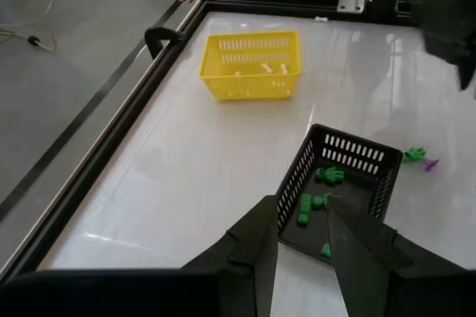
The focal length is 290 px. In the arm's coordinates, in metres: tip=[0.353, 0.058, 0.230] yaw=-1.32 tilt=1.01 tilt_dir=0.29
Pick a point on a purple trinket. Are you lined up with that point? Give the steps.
Purple trinket: at (431, 164)
Going straight down, the gripper lands at: (299, 316)
Error right in the picture ≈ 0.180 m
Error up in the picture ≈ 0.173 m
Picture right, in the arm's axes = (cos(yaw), sin(yaw)) = (cos(-1.32), sin(-1.32)) = (0.248, -0.969)
Picture up, in the arm's axes = (-sin(yaw), cos(yaw)) = (0.969, 0.248)
Move = error right × picture right + error up × picture up = 0.180 × (0.248, -0.969) + 0.173 × (0.969, 0.248) = (0.212, -0.132) m
Target = tip + move = (0.353, 0.058) + (0.212, -0.132) = (0.565, -0.074) m
Length of the move = √(0.212² + (-0.132)²) = 0.250 m
Lined up (within 0.02 m)? 0.250 ≥ 0.02, so no
